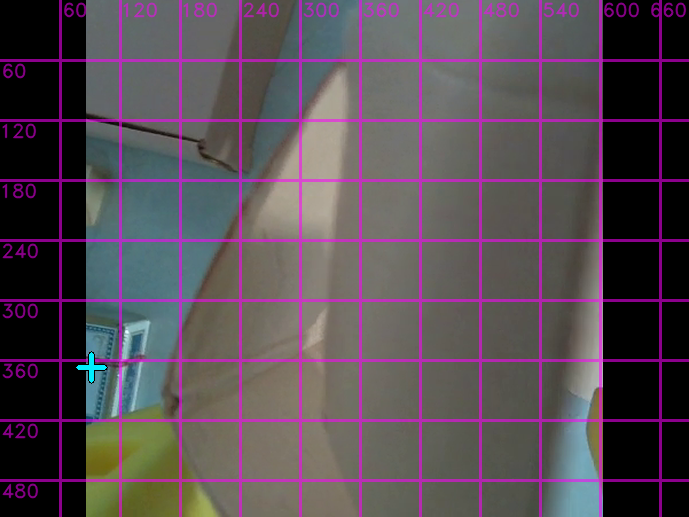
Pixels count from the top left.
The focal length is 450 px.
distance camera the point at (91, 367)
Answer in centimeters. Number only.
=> 19.9
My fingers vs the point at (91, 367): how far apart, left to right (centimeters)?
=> left 14.4
